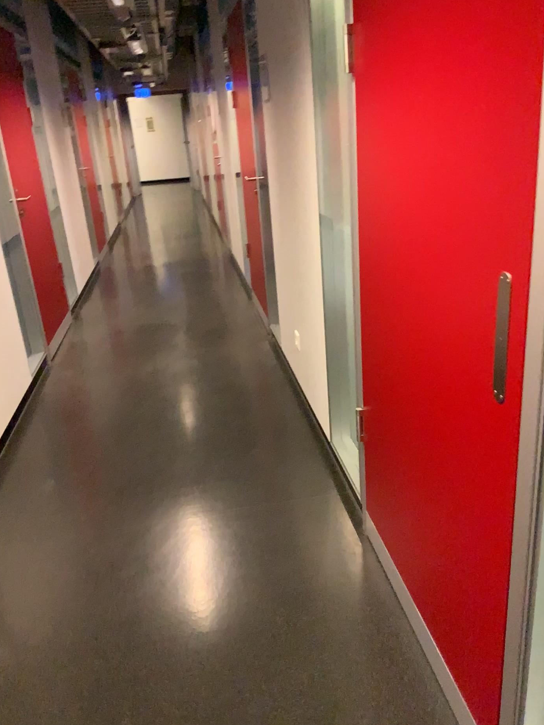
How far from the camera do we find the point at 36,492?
2.69 m

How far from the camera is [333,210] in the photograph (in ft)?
7.43

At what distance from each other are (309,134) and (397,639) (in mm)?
1824

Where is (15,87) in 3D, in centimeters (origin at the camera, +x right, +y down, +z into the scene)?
(-166, -179, 401)

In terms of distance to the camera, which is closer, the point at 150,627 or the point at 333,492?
the point at 150,627

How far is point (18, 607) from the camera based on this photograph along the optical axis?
80.1 inches

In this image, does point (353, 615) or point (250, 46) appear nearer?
point (353, 615)

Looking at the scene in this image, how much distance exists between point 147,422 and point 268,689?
70.9 inches

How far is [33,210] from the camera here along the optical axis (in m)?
4.19

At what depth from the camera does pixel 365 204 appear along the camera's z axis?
173 centimetres

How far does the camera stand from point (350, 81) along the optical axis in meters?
1.86

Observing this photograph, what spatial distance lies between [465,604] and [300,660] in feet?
1.89

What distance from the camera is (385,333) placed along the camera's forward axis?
170 cm

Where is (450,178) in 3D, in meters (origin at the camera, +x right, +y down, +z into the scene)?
(0.34, -0.35, 1.17)

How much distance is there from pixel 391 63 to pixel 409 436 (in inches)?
35.5

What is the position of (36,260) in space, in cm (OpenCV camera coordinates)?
(-159, -69, 419)

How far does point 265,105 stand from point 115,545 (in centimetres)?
203

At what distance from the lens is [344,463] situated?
2539mm

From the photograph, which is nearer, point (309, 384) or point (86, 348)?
point (309, 384)

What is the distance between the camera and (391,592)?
1.94m

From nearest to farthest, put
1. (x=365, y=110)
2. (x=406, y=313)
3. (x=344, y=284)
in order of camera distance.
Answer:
(x=406, y=313) < (x=365, y=110) < (x=344, y=284)

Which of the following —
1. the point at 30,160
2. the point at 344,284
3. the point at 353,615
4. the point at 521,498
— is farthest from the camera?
the point at 30,160

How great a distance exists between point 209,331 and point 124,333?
0.66m
